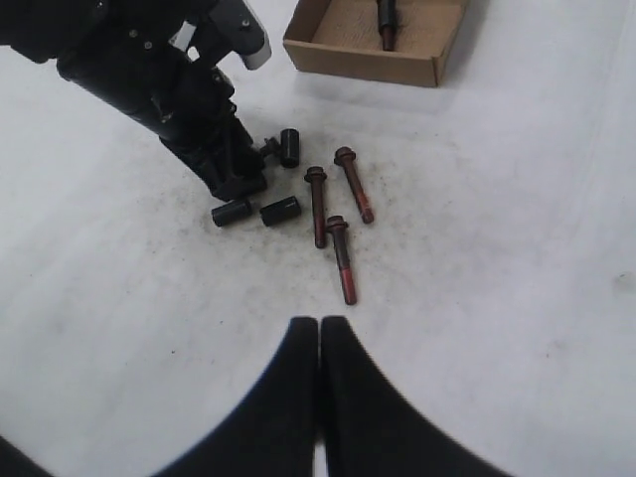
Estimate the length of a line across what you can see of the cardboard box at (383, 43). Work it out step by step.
Actual size ≈ 15.9 cm
Edge pixels: (283, 43), (452, 43)
Size in the image = 452 - 283 = 169 px
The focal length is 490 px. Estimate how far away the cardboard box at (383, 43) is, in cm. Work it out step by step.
Depth = focal length × actual size / size in the image = 490 × 15.9 / 169 = 46.1 cm
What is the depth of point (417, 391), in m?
0.347
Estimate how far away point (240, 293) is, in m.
0.419
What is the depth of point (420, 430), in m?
0.071
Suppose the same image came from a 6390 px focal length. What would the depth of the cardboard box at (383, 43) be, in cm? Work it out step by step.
Depth = focal length × actual size / size in the image = 6390 × 15.9 / 169 = 601.2 cm
